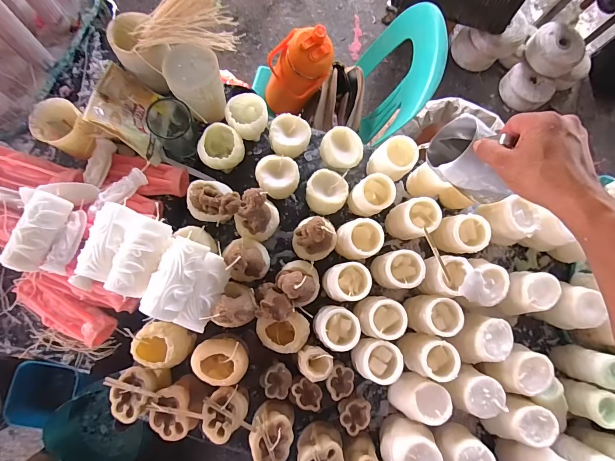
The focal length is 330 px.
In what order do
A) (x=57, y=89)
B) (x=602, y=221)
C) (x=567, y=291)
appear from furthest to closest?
1. (x=57, y=89)
2. (x=567, y=291)
3. (x=602, y=221)

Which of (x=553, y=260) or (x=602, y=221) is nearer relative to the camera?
(x=602, y=221)

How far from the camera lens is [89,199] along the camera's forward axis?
0.52 m

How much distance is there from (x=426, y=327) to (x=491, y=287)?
4.85 inches

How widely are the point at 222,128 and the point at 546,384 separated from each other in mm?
663

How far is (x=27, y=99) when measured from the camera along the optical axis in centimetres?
62.3

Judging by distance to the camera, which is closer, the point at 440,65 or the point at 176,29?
the point at 176,29

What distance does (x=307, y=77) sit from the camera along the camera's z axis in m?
0.80

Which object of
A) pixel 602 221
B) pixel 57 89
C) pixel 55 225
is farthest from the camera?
pixel 57 89

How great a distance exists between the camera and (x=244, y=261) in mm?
471

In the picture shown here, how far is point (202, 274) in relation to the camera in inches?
18.53

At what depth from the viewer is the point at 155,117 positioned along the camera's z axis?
59.7 cm

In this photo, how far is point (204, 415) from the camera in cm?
48.0

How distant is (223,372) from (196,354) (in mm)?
55

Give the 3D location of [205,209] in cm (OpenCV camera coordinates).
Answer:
(-16.3, -3.4, 53.1)

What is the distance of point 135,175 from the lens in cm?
54.2

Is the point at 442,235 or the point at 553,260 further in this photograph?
the point at 553,260

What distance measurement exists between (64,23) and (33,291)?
0.50 metres

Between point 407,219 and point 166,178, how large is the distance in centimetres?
41.3

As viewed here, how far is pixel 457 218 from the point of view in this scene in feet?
1.79

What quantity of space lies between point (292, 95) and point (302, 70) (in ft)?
0.23

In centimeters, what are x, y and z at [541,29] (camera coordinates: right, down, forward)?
(93.5, -80.5, 132.6)

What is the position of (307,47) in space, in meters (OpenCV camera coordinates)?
(0.001, -0.406, 0.738)
